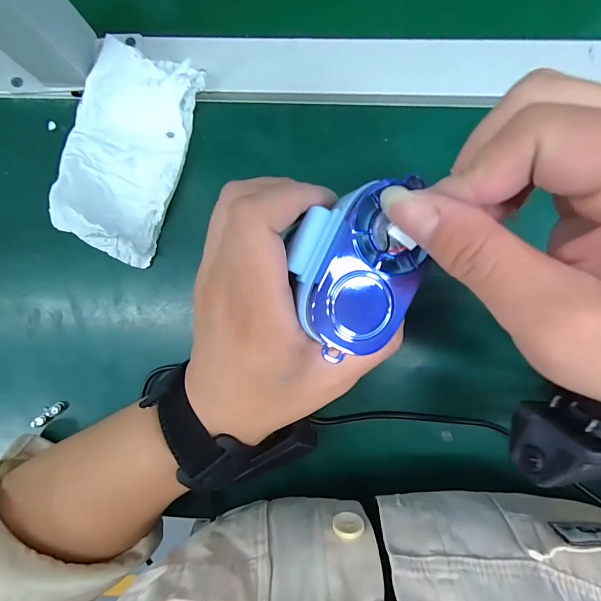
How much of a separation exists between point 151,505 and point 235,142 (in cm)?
24.2

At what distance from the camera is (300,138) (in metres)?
0.264

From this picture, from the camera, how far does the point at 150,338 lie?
0.268 m

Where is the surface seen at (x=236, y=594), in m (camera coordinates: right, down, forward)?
(-0.026, 0.121, 0.152)

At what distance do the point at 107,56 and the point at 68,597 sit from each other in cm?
32.2

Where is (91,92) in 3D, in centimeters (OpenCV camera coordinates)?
(-14.6, -14.5, 25.9)

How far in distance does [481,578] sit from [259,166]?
263mm

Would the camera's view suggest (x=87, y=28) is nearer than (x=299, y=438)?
No

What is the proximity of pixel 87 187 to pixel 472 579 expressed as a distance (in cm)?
30.6

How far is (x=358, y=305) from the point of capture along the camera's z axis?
13.6 cm

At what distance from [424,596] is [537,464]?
2.77 inches

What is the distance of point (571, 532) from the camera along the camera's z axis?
0.522 ft

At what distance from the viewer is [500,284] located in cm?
10.7

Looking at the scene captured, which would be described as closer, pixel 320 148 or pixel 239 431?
pixel 239 431

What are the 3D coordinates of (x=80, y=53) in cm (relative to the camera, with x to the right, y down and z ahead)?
(-14.7, -16.5, 24.9)

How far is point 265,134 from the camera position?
26.5 centimetres

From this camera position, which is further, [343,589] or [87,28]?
[87,28]

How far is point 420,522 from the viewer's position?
178mm

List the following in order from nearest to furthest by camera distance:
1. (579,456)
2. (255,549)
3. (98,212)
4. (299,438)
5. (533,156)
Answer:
1. (533,156)
2. (579,456)
3. (255,549)
4. (299,438)
5. (98,212)

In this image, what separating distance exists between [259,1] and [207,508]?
2.393 feet

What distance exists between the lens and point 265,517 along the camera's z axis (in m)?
0.193

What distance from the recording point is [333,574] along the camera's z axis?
16.2cm

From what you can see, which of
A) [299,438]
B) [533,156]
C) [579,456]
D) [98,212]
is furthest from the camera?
[98,212]
